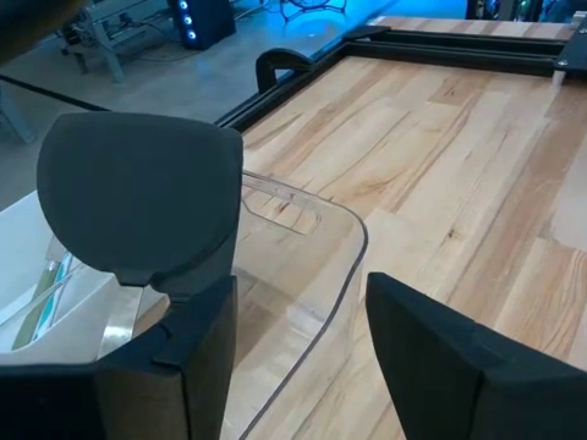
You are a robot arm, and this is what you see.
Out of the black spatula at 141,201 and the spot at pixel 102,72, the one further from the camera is the spot at pixel 102,72.
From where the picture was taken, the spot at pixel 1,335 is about 31 centimeters away.
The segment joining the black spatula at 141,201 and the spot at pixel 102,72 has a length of 375 centimeters.
